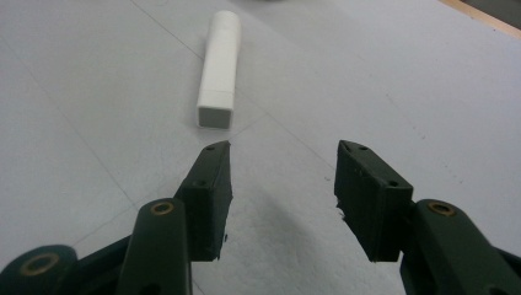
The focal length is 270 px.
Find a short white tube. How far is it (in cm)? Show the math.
Pixel: (223, 41)
Edges: (204, 68), (235, 71)
Apparent size = √((235 - 204)² + (71 - 68)²) = 31 px
True size ≈ 1.8 cm
Depth = focal length × true size / apparent size = 270 × 1.8 / 31 = 15.7 cm
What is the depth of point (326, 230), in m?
0.133
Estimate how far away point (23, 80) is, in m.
0.156
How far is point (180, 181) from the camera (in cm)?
13.6
